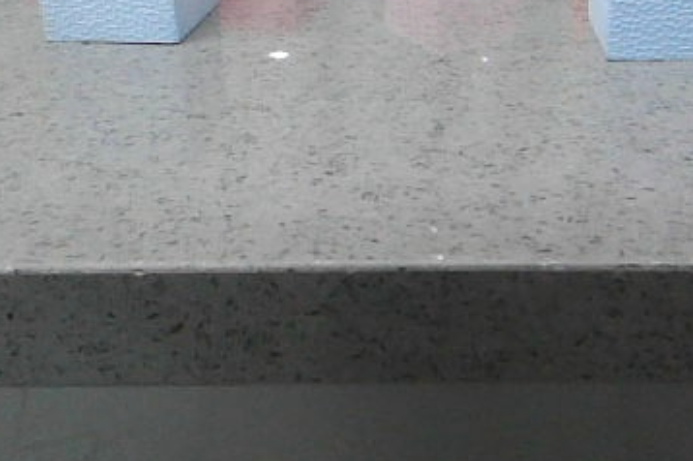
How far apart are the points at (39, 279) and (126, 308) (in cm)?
2.4
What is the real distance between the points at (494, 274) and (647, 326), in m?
0.045
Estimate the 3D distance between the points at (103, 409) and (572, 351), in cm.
14.6
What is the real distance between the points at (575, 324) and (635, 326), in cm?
1.7
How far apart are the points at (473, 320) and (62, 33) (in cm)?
25.1
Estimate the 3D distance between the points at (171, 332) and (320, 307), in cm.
4.2
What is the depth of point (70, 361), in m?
0.267
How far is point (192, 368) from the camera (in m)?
0.268
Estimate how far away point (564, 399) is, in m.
0.295
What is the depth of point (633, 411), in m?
0.298
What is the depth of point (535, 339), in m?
0.264
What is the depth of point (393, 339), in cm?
26.4
